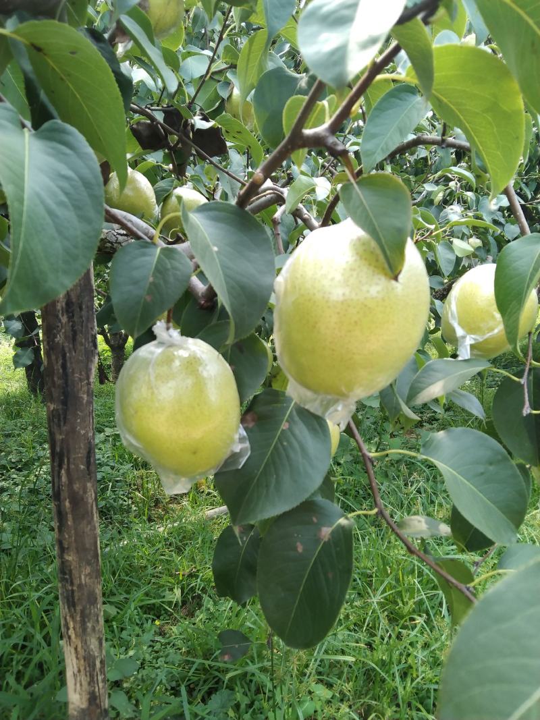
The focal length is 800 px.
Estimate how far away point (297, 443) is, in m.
0.54
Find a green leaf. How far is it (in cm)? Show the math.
Location: (79, 86)
Endpoints: (38, 21), (127, 175)
Apparent size = √((127 − 38)² + (175 − 21)²) = 178 px
Physical size ≈ 9.8 cm
Depth = focal length × physical size / apparent size = 800 × 9.8 / 178 = 44.0 cm
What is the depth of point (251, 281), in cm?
44.5
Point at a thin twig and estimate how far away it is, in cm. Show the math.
Location: (393, 524)
Endpoints: (348, 423), (471, 602)
Apparent size = √((471 − 348)² + (602 − 423)²) = 217 px
Physical size ≈ 15.3 cm
Depth = focal length × physical size / apparent size = 800 × 15.3 / 217 = 56.4 cm
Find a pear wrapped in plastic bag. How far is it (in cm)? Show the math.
Location: (345, 319)
Endpoints: (322, 416), (364, 233)
Apparent size = √((364 − 322)² + (416 − 233)²) = 188 px
Physical size ≈ 9.7 cm
Depth = focal length × physical size / apparent size = 800 × 9.7 / 188 = 41.3 cm
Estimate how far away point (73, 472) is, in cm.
64.6
